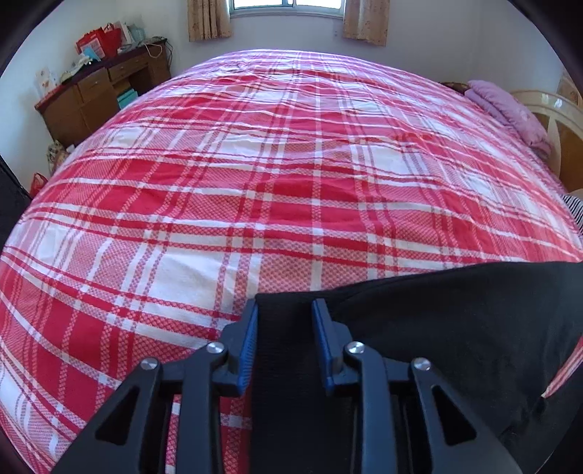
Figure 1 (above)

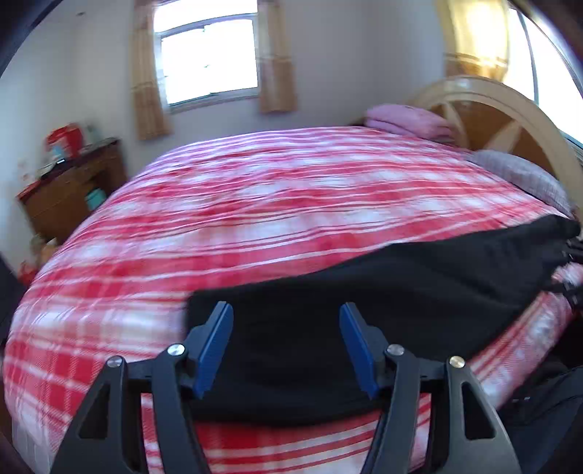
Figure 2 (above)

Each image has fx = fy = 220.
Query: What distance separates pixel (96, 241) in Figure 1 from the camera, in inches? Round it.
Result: about 5 in
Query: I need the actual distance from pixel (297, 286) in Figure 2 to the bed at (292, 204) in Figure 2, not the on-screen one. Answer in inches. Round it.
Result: about 9 in
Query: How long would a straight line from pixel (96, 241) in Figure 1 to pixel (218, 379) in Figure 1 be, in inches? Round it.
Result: about 6 in
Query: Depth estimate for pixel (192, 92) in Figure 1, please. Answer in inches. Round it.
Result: about 11 in
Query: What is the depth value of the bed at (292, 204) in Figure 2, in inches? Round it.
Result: about 16 in
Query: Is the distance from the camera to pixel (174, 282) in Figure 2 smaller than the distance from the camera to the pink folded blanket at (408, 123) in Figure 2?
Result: yep
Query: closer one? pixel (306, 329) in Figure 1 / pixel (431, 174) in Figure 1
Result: pixel (306, 329) in Figure 1
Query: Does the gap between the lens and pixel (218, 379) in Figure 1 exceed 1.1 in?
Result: yep
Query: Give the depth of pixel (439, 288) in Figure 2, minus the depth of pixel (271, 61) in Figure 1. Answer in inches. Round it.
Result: -13 in
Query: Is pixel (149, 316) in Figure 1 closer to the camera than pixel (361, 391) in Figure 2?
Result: yep
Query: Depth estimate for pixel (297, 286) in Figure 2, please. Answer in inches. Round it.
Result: about 8 in
